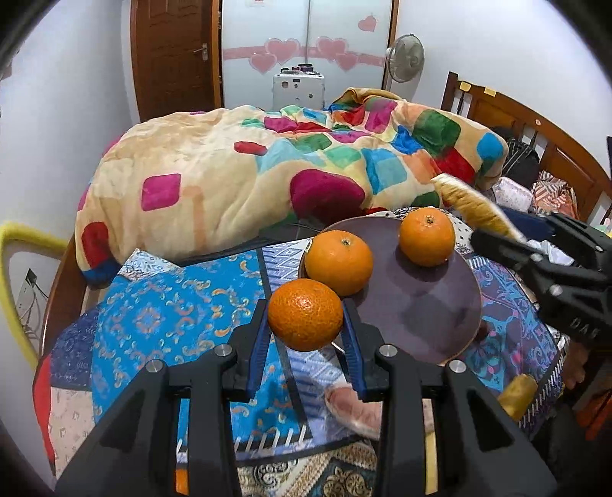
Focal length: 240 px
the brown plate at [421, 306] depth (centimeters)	20.8
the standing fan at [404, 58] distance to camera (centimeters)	114.9
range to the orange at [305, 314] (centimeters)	9.7
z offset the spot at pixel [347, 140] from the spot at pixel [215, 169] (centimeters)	16.6
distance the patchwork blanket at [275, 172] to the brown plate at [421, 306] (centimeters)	32.3
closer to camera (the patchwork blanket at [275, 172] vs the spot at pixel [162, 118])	patchwork blanket at [275, 172]
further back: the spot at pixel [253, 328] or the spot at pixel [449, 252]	spot at pixel [449, 252]
